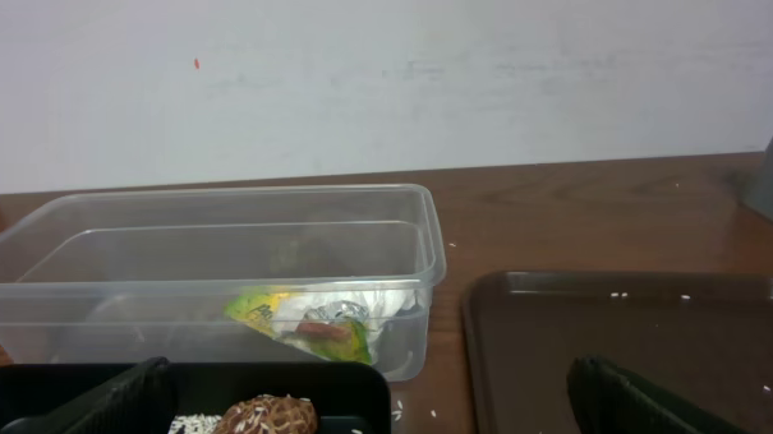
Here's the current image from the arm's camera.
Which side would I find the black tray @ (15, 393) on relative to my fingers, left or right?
Left
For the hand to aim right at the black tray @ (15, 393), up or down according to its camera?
Down
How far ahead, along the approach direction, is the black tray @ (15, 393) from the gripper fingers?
Roughly 0.12m
